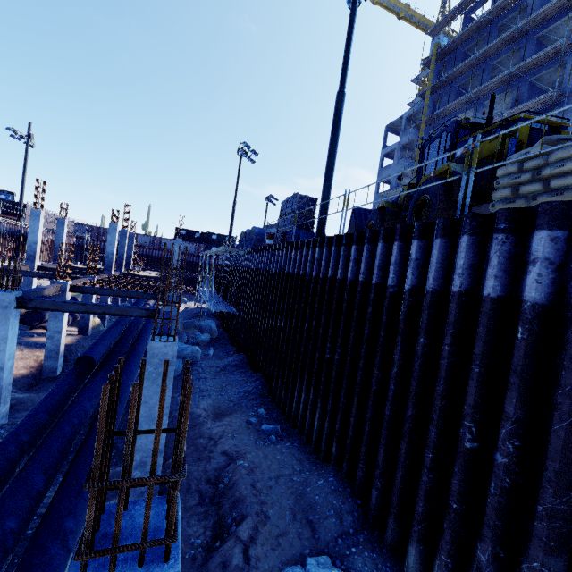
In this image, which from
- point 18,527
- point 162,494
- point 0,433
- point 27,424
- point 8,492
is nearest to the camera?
point 18,527

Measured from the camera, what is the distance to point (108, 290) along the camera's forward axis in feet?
48.4

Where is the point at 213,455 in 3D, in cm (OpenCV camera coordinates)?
(-197, 459, 775)

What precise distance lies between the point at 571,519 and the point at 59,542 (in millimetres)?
6969

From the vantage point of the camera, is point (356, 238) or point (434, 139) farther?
point (434, 139)

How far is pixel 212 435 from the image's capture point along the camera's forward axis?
28.4 feet

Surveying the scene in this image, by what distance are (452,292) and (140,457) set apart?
280 inches

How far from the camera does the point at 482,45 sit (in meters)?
33.1

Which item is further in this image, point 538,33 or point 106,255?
point 538,33

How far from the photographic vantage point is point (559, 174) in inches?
171

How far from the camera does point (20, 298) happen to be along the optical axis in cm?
952

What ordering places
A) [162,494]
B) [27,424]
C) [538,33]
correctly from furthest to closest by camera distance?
1. [538,33]
2. [27,424]
3. [162,494]

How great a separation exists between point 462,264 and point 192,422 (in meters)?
9.29

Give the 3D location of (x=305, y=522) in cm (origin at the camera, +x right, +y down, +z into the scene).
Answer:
(37, 458, 555)

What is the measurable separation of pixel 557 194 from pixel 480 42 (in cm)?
4287

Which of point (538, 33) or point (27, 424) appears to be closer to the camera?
point (27, 424)

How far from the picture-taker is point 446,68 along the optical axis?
116ft

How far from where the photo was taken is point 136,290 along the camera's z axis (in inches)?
671

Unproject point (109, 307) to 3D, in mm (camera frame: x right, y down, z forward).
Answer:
(-6452, 800, 10453)

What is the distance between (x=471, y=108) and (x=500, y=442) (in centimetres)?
3945

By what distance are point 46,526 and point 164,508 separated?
4.63 meters

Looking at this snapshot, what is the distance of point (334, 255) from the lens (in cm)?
811

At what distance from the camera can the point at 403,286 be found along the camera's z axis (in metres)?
5.69
